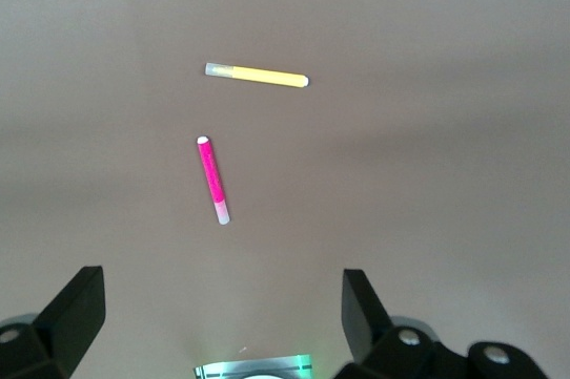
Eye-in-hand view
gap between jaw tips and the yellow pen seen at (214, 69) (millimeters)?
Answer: 392mm
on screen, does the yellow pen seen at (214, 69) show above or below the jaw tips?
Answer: above
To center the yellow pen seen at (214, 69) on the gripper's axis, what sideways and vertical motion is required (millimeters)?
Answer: left 39mm / up 97mm
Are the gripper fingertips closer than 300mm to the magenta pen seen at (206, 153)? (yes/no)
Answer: no
